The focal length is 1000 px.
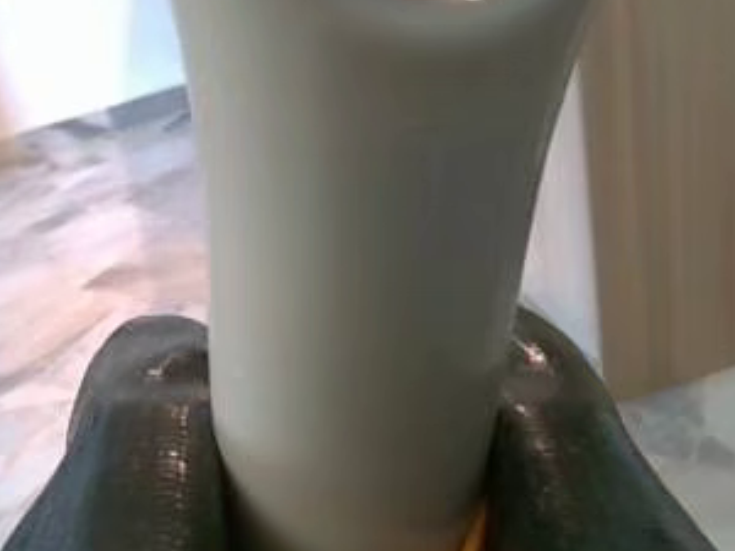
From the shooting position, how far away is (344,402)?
2.47 inches

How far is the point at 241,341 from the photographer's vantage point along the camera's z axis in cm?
6.4

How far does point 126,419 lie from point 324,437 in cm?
1.4

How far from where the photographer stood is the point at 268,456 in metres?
0.066

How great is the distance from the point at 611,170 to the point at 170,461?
1.198 meters

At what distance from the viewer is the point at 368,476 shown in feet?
0.216

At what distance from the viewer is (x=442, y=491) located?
6.8 centimetres

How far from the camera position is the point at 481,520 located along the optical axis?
0.233ft

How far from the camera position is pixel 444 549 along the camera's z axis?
0.230 feet

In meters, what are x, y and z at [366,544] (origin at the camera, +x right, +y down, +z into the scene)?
(0.000, 0.018, 0.068)

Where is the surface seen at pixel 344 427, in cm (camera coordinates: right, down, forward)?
(-0.2, 1.0, 6.4)

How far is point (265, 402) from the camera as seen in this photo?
6.4 centimetres

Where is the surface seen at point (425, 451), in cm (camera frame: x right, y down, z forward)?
(0.4, 1.1, 6.6)

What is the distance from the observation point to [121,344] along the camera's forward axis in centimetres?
9.0

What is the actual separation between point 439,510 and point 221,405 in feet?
0.054
